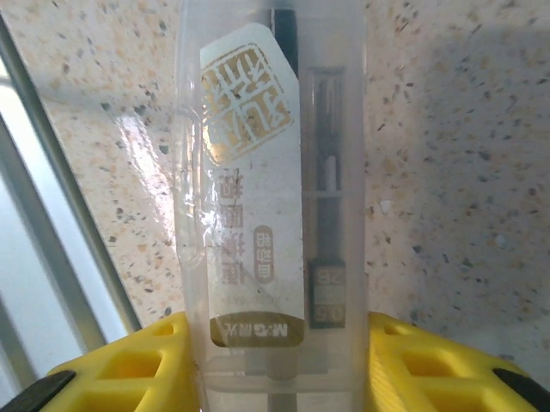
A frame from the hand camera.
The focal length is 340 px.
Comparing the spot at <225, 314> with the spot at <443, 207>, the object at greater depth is the spot at <443, 207>.
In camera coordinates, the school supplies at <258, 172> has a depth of 8 cm.
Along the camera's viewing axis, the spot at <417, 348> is 7 cm out.
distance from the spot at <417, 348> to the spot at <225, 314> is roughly 4 cm
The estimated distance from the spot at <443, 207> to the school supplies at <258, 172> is 7 cm.
